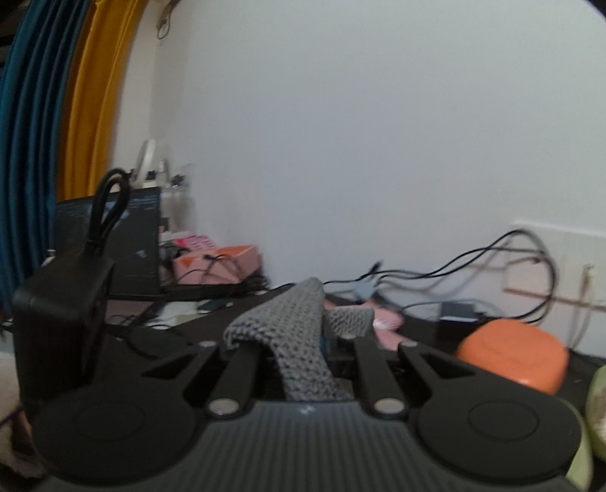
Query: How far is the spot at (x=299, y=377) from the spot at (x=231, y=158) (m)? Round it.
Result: 0.72
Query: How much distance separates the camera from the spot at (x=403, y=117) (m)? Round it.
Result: 0.37
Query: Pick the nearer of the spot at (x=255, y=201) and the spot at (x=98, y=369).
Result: spot at (x=98, y=369)
